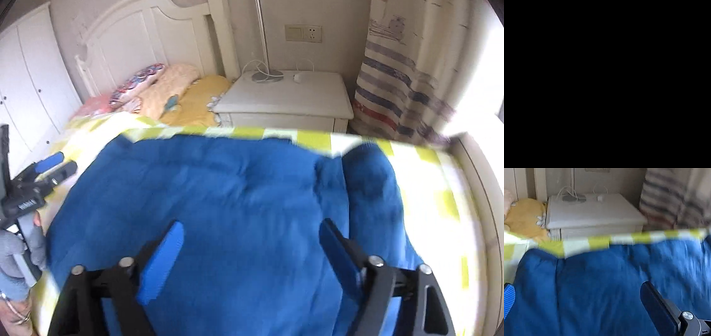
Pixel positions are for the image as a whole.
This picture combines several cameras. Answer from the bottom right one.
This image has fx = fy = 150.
Input: How far from the camera would you say the spot at pixel <532, 323> is?
Output: Roughly 6 inches.
Input: How far from the camera would you say the spot at pixel <638, 175> is?
Output: Roughly 40 inches.
Input: How far from the camera would you say the spot at pixel <683, 177> is?
Output: Roughly 27 inches.
Input: How far from the camera would you say the spot at pixel <568, 212> is?
Output: Roughly 30 inches.
Input: How far from the camera would you say the spot at pixel <587, 199> is?
Output: Roughly 36 inches.
